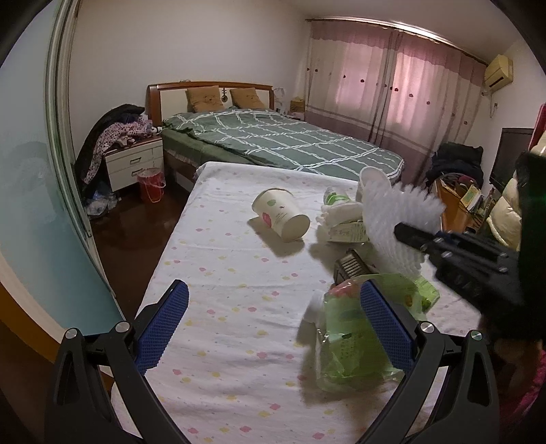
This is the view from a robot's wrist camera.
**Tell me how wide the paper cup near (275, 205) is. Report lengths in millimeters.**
I'd put it at 63 mm.

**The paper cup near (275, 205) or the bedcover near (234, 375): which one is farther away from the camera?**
The paper cup, by depth.

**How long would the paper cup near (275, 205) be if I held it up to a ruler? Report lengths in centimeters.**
About 10.4 cm, I think.

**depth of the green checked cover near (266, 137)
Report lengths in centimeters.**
Somewhere near 164.7 cm.

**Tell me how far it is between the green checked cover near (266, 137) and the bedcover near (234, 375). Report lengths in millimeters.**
It comes to 1716 mm.

